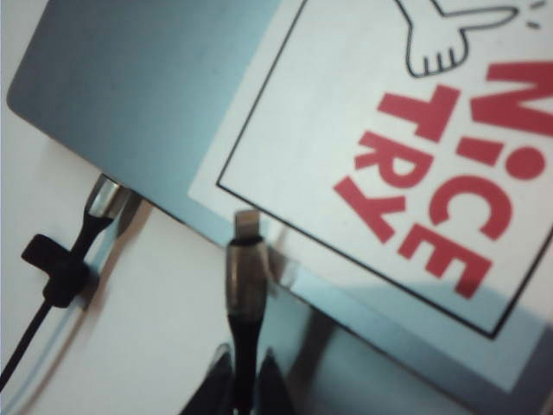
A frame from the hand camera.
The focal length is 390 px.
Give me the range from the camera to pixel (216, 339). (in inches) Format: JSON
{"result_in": 5.0}
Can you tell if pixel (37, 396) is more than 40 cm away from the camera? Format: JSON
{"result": false}
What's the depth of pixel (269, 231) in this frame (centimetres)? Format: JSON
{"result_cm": 9.9}
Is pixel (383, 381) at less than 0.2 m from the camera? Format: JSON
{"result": true}
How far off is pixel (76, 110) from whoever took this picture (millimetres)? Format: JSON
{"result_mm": 154}
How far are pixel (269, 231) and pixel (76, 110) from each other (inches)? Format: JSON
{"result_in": 4.1}
